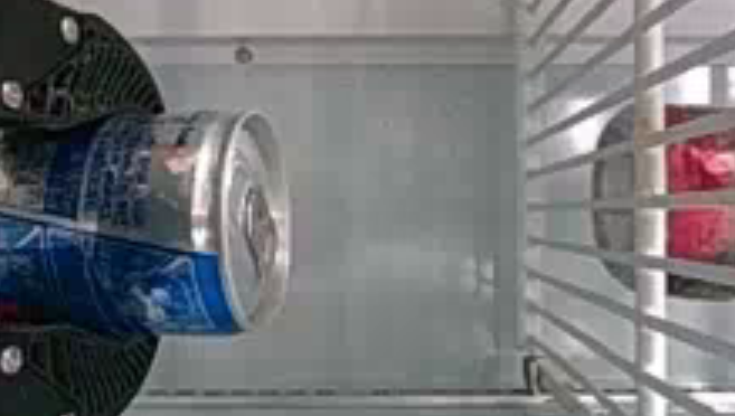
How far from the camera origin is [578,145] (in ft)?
1.236

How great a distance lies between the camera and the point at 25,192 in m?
0.145

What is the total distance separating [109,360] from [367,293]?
9.73 inches

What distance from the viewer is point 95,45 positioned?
156 mm

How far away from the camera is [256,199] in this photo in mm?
158

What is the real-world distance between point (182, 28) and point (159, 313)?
0.920 feet

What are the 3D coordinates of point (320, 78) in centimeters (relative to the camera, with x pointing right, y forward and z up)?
(-2.5, 39.4, 6.9)

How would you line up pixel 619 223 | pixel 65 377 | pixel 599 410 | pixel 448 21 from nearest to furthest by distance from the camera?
1. pixel 65 377
2. pixel 619 223
3. pixel 599 410
4. pixel 448 21

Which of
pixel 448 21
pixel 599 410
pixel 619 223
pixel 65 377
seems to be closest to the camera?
pixel 65 377

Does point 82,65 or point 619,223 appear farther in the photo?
point 619,223

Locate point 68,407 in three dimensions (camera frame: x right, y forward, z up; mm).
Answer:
(-57, 140, -38)

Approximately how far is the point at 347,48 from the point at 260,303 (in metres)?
0.261

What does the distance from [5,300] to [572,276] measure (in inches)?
11.77

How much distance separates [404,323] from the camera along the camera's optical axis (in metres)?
0.392

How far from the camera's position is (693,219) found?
21.4cm

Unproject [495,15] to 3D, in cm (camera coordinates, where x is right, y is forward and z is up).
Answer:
(6.8, 38.5, 10.2)

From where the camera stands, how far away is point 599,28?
382 millimetres

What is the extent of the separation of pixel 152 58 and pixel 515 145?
0.201 m

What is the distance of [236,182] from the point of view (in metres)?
0.151

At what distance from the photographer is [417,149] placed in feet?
1.289

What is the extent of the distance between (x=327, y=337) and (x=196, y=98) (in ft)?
0.481

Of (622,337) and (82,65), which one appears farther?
(622,337)

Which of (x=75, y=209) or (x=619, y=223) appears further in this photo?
(x=619, y=223)
